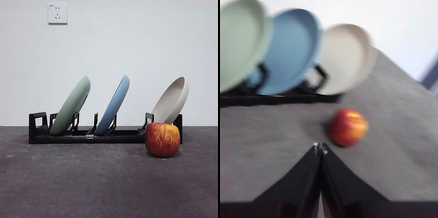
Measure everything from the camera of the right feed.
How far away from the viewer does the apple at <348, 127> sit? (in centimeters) I'd estimate 50.9cm.
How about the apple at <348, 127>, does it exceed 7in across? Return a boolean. False
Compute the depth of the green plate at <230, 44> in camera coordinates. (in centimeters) Somewhere near 50.0cm.
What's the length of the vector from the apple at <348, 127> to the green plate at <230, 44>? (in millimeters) Estimated: 279mm.
